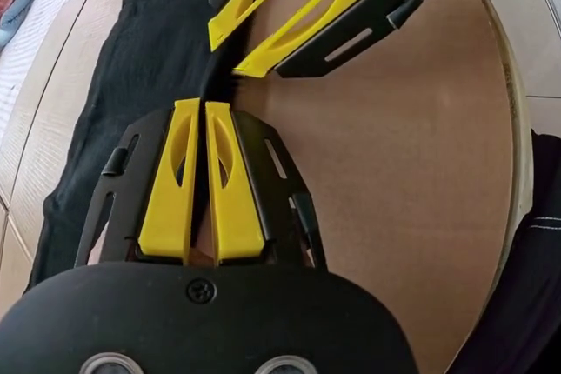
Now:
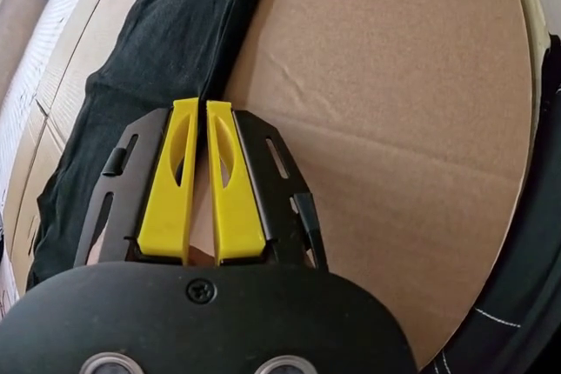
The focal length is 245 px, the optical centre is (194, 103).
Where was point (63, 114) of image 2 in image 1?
[23, 220]
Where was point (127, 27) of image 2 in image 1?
[75, 151]
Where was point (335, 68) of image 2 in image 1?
hidden
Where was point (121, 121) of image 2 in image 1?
hidden
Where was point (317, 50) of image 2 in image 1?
hidden
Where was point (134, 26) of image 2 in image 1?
[82, 154]
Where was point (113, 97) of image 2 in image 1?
[73, 243]
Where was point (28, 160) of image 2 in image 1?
out of view
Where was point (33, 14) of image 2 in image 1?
out of view
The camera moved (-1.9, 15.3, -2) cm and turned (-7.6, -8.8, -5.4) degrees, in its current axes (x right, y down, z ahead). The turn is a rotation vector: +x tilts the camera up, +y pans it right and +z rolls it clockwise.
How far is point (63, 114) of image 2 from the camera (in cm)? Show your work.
Same point in image 1: (23, 220)
Lens distortion: too large to triangulate
Estimated depth ≈ 59.7 cm
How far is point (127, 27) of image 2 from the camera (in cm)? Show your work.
Same point in image 1: (75, 151)
Lens distortion: too large to triangulate
Estimated depth ≈ 43.6 cm
